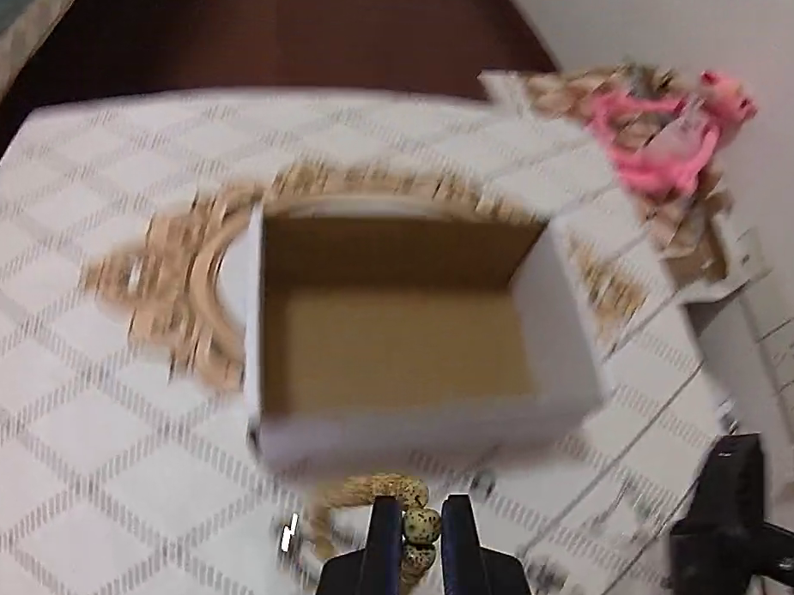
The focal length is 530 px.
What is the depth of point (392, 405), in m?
0.306
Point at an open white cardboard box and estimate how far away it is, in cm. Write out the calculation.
Pixel: (414, 339)
Edges: (412, 203), (432, 472)
Span in pixels = √((432 − 412)² + (472 − 203)²) = 270 px
Actual span ≈ 15.4 cm
Distance from the camera = focal length × actual span ÷ span in pixels = 530 × 15.4 ÷ 270 = 30.2 cm
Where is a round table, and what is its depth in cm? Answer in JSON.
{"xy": [70, 477], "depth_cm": 24.3}
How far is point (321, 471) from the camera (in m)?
0.282
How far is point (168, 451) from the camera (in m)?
0.265
